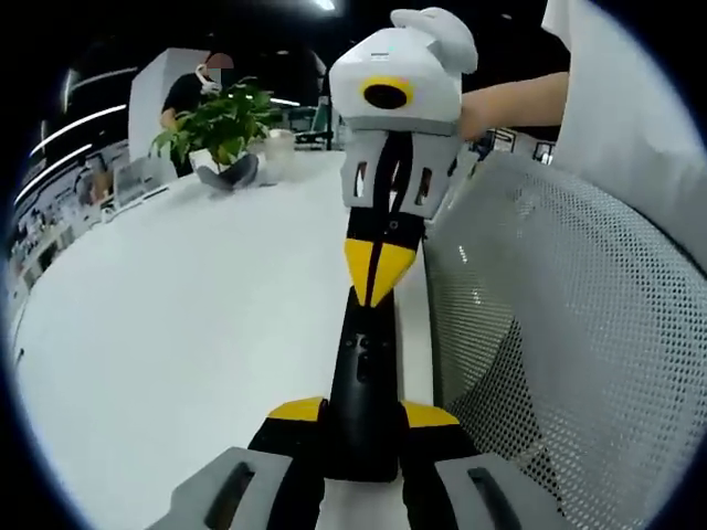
(1) Depth order question: does the spot at pixel <190, 407> come after the white tabletop at <188, 320> going away from the camera? (yes/no)
Solution: No
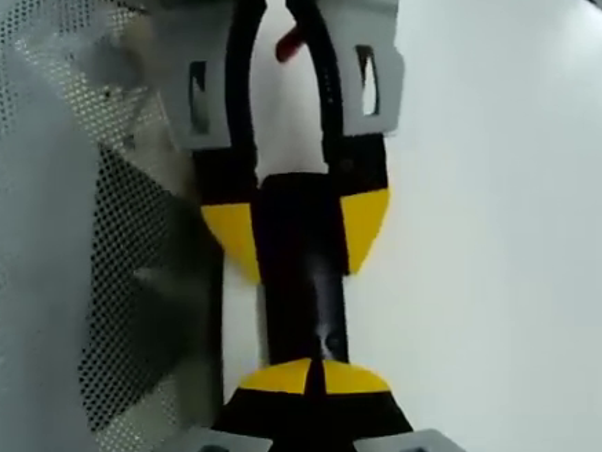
(2) Depth order question: does the spot at pixel <378, 22> come after the table at <531, 222> going away from the camera? (yes/no)
Solution: No
